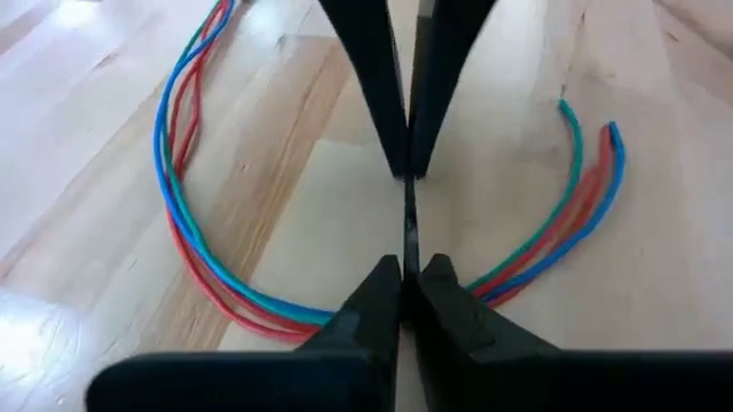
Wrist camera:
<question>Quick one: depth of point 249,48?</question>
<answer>17.6 centimeters.</answer>
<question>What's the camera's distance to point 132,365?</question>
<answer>3.4 centimeters.</answer>
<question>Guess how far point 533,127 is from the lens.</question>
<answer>13.2 centimeters.</answer>
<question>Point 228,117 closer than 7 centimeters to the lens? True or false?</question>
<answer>False.</answer>
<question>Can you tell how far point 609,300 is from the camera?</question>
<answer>9.6 centimeters.</answer>
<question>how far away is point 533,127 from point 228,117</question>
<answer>11.8 centimeters.</answer>
